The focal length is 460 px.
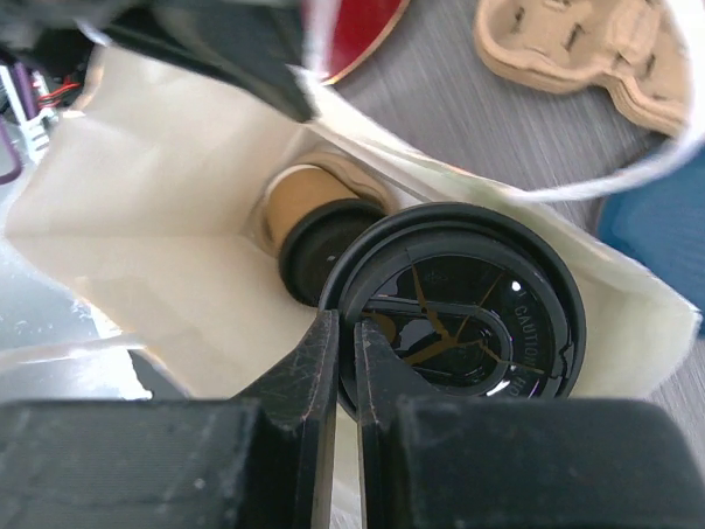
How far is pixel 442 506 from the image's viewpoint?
0.033 meters

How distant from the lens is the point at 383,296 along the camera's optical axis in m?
0.147

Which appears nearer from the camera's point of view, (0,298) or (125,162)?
(125,162)

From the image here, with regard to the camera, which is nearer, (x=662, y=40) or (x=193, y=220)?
(x=193, y=220)

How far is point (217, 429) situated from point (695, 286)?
437 millimetres

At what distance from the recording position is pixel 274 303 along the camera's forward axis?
11.84 inches

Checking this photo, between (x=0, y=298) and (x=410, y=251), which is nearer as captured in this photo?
(x=410, y=251)

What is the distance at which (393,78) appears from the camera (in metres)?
0.408

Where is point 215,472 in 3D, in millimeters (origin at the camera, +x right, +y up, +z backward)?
(-10, -16, -35)

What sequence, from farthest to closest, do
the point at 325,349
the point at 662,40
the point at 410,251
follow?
the point at 662,40, the point at 410,251, the point at 325,349

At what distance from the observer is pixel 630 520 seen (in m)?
0.029

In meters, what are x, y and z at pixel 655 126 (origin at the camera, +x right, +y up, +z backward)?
(0.224, 0.102, -0.335)

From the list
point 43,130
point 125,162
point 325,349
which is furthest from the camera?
point 43,130

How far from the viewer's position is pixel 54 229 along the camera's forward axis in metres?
0.195

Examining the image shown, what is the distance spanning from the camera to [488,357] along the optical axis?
0.485ft

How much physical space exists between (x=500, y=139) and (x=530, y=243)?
0.912ft

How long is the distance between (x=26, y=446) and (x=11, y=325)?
559 mm

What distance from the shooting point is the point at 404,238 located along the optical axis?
0.497ft

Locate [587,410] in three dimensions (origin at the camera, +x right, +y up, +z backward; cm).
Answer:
(1.7, -1.1, -3.4)

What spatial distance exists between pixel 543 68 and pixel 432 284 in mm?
259

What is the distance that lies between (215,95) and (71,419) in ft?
0.794

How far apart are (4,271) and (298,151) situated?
348 mm

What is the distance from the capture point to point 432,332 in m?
0.148
